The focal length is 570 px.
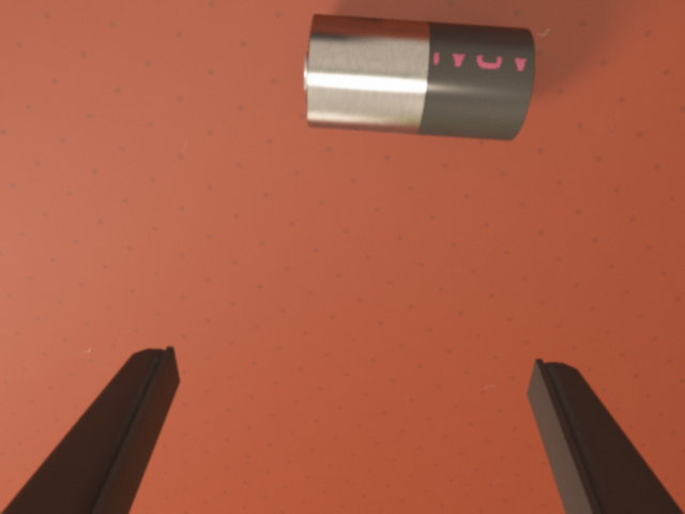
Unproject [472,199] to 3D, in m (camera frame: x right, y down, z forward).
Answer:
(0.038, -0.017, 0.167)

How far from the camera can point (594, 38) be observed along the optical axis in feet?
0.468

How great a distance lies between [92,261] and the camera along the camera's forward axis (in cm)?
18.3

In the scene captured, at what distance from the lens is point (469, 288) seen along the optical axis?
7.21 inches

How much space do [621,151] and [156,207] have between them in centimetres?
13.5

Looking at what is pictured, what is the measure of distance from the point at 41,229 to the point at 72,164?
0.027 metres

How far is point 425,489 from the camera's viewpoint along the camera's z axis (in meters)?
0.236

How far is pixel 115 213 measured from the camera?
17.4 cm

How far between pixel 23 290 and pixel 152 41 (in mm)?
99

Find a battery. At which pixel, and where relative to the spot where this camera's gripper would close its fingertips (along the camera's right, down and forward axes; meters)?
[419, 77], offset (0.015, -0.056, 0.040)

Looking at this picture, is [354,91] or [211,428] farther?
[211,428]

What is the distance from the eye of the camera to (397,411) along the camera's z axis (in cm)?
21.3

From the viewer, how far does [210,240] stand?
0.582 feet

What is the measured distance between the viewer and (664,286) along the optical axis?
0.180 metres

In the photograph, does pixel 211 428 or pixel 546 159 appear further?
pixel 211 428

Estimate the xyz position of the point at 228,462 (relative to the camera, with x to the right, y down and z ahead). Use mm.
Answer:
(-47, 84, 232)

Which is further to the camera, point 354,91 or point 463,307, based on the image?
point 463,307

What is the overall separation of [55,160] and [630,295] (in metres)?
0.182
